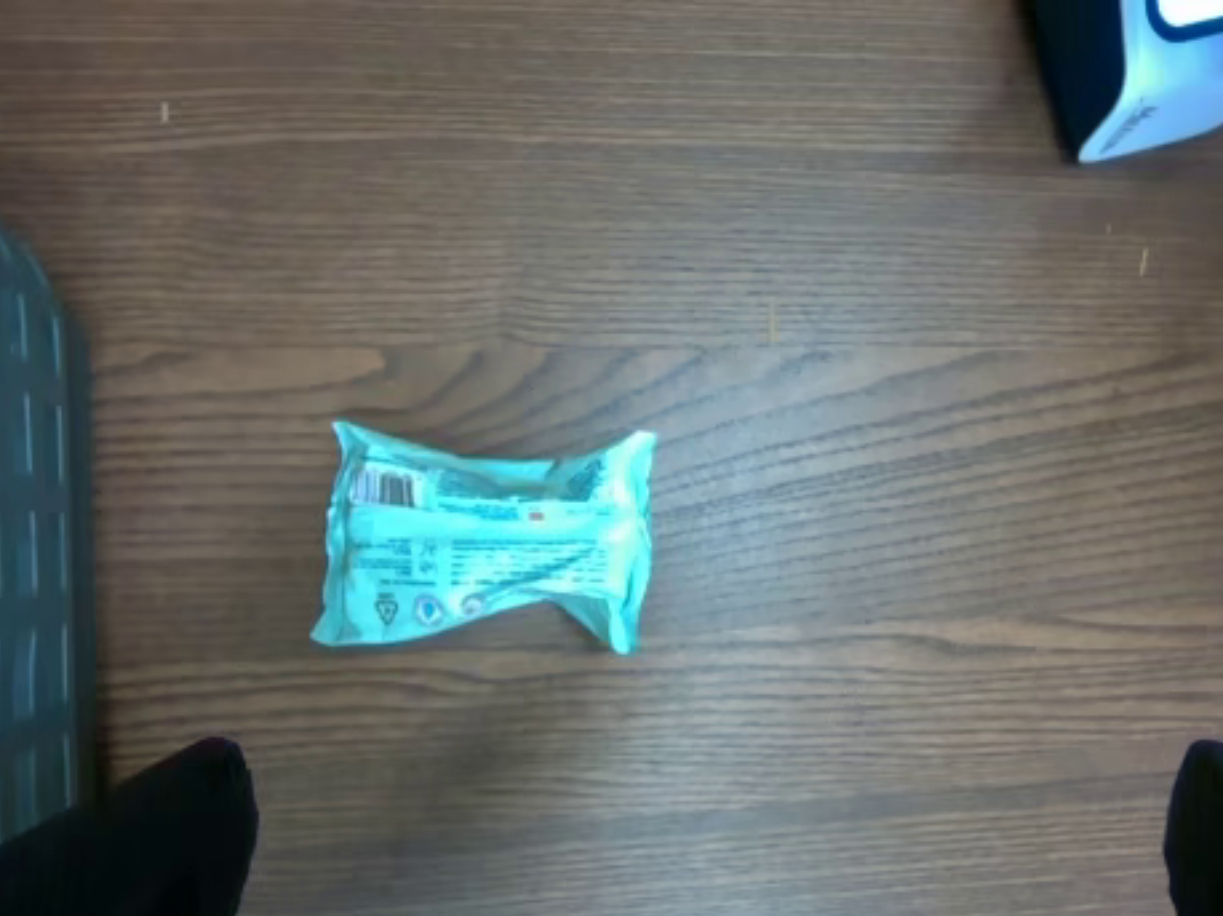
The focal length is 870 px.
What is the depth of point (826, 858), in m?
0.363
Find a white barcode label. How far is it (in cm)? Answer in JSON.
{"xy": [383, 484], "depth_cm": 32.1}
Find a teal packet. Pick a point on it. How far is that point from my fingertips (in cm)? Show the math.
Where the fingertips would meet: at (690, 790), depth ≈ 9.5 cm
Teal packet: at (465, 538), depth ≈ 31.9 cm
Forward = object depth - fingertip depth = 31.9 - 9.5 = 22.4 cm
Right of the fingertips ≈ -8.5 cm
Down from the fingertips ≈ -1.4 cm
Total distance = √(forward² + right² + down²) = √(22.4² + (-8.5)² + (-1.4)²) = 24.0 cm
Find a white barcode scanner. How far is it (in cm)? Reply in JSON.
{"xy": [1160, 65], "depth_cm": 34.7}
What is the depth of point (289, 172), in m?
0.350
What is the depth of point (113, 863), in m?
0.073
